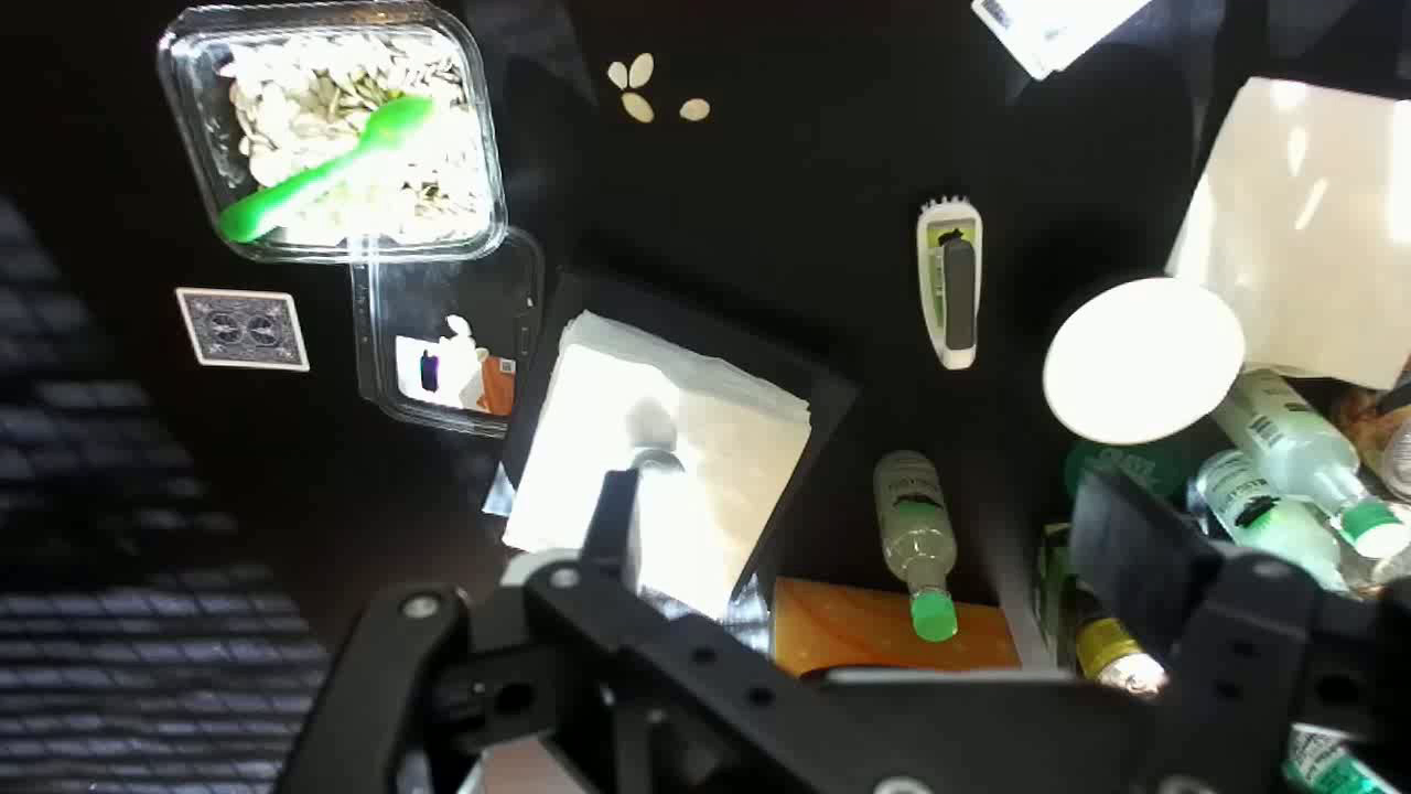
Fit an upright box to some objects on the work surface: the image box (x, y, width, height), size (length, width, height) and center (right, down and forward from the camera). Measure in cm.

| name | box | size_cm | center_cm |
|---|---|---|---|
| white trimmer | [916, 197, 66, 172] | [9.4, 3.6, 6.7] | [15.1, -7.5, 51.1] |

